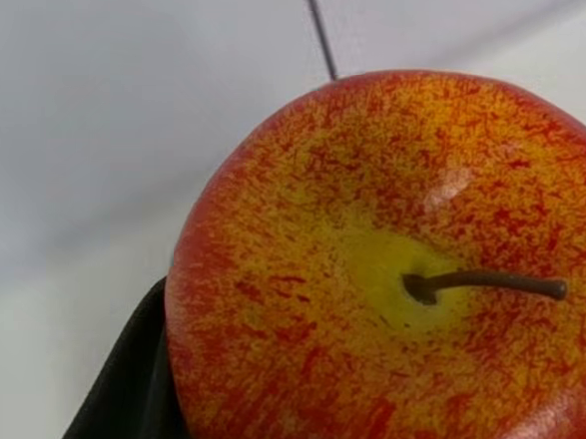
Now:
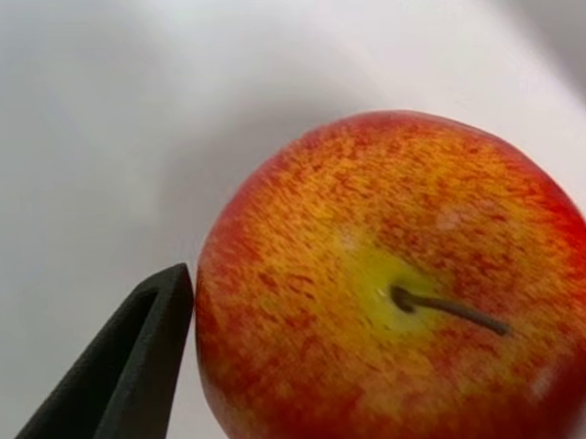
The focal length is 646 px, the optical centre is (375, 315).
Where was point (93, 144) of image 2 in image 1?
hidden
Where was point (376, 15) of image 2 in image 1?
hidden
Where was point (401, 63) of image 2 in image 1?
hidden
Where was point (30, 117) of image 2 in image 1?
hidden
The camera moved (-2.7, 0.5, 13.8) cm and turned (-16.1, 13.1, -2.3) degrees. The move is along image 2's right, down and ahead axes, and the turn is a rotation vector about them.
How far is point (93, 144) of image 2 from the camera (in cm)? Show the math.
In image 1: hidden, so can't triangulate
Depth by eye ≈ 18.0 cm
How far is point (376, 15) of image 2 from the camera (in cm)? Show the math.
In image 1: hidden, so can't triangulate
Depth by eye ≈ 19.0 cm
